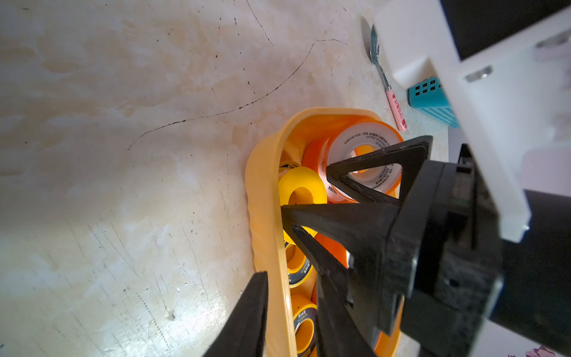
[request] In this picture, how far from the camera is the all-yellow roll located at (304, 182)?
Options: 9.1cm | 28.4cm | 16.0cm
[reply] 16.0cm
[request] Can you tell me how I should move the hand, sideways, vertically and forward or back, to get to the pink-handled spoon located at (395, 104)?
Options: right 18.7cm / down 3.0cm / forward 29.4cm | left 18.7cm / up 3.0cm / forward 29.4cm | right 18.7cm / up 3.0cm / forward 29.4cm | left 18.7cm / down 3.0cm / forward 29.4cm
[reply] right 18.7cm / up 3.0cm / forward 29.4cm
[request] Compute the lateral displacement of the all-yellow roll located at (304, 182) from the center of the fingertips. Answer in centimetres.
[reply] right 1.4cm
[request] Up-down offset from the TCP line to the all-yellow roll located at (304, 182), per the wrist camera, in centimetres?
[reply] up 0.9cm
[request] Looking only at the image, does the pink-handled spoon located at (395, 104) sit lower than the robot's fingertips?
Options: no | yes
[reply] no
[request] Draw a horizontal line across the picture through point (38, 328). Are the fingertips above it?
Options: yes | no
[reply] yes
